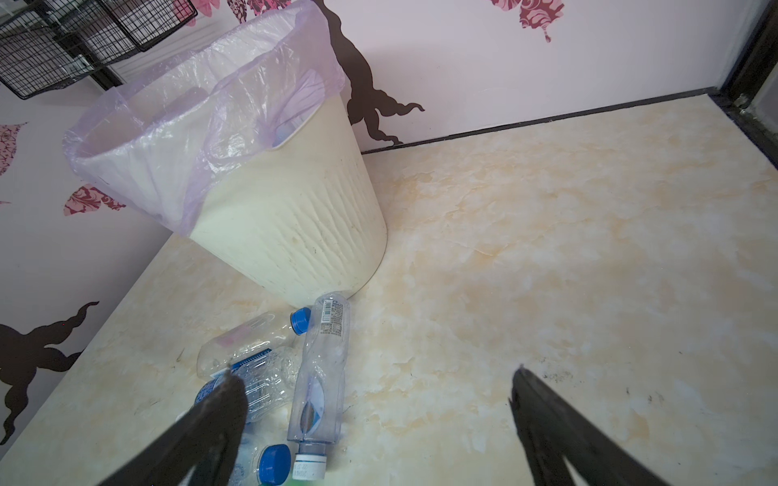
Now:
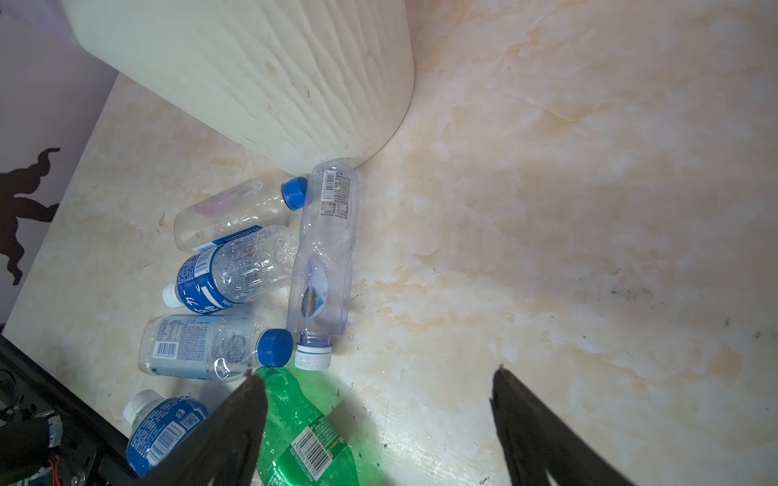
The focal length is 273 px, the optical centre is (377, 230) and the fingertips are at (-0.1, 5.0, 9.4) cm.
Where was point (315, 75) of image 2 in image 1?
[320, 241]
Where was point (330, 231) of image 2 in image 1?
[327, 346]
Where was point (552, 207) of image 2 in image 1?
[490, 316]
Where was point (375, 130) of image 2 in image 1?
[359, 271]
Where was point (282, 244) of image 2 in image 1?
[288, 363]
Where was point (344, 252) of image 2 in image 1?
[338, 366]
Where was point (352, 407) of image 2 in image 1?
out of view
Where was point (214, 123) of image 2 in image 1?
[250, 272]
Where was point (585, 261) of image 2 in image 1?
[520, 354]
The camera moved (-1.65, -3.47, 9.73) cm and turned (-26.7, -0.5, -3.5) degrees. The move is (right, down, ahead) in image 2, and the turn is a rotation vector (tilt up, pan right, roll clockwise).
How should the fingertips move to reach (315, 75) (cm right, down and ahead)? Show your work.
In image 1: (320, 241)
Lens distortion: small, but non-square pixels can throw off triangulation
Estimated depth ≈ 19.2 cm
Right of the camera ≈ -4.4 cm
Down from the camera ≈ -10.2 cm
From the fingertips = (right, down, depth) - fingertips = (-4.4, -10.2, 19.2) - (-0.1, 5.0, 9.4) = (-4.3, -15.2, 9.8) cm
Would closing now pinch that exact spot? no
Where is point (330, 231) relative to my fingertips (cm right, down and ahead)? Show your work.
In image 1: (327, 346)
Lens distortion: small, but non-square pixels can throw off triangulation
Estimated depth ≈ 25.0 cm
Right of the camera = (x - centre x) * depth / focal length = (330 - 377) * 25.0 / 273 = -4.3 cm
Down from the camera = (y - centre y) * depth / focal length = (231 - 230) * 25.0 / 273 = 0.1 cm
From the fingertips = (right, down, depth) - fingertips = (-4.3, 0.1, 25.0) - (-0.1, 5.0, 9.4) = (-4.2, -4.9, 15.6) cm
Would closing now pinch that exact spot? no
